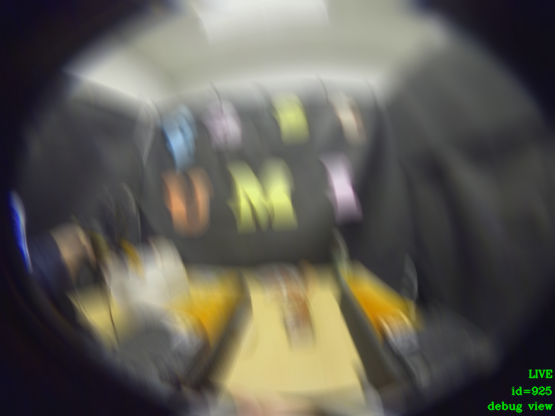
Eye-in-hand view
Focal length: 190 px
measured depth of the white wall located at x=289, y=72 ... 1.282 meters
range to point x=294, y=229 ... 0.995 meters
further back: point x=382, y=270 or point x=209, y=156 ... point x=209, y=156
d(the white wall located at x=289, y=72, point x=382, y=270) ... 1.949 meters
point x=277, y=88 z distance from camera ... 1.227 meters
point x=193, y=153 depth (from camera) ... 1.083 meters
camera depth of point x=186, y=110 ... 1.103 meters
